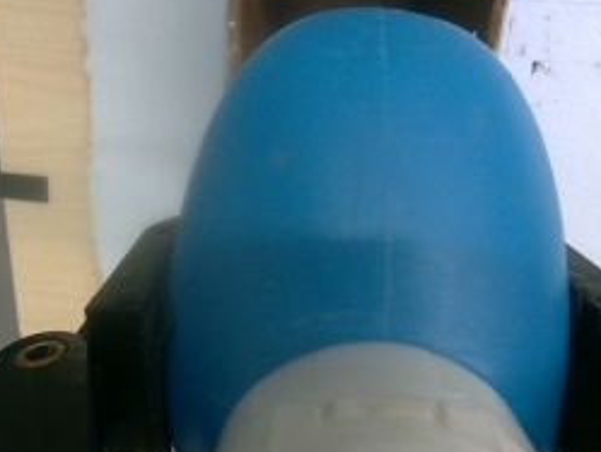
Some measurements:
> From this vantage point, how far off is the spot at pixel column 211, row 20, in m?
Somewhere near 0.352m.
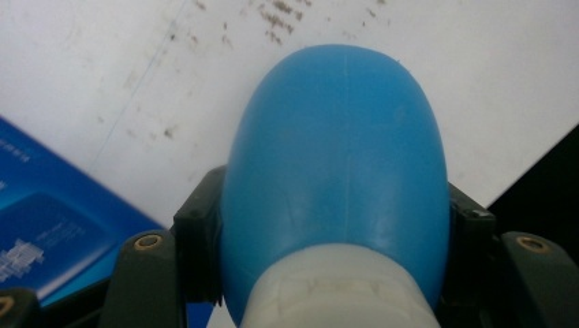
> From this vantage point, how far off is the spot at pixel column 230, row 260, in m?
Somewhere near 0.075m.
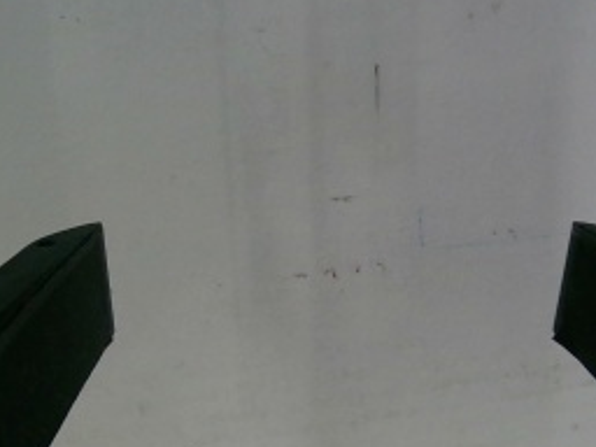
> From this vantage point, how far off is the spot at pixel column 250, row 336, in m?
Somewhere near 0.189m.
